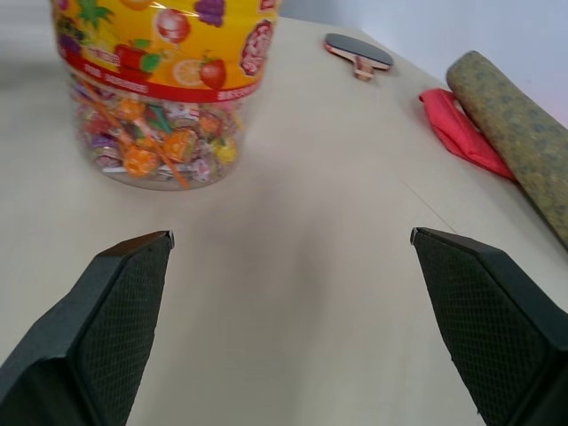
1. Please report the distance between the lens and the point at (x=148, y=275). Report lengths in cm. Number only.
8.3
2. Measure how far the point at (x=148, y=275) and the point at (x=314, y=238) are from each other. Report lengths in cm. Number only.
17.1
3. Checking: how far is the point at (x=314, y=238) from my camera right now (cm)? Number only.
24.5
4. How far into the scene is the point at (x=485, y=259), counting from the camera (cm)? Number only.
7.2
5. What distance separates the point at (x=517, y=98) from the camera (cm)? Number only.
41.7
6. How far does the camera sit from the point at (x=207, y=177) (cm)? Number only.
24.0
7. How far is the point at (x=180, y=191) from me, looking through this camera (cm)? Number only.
24.5
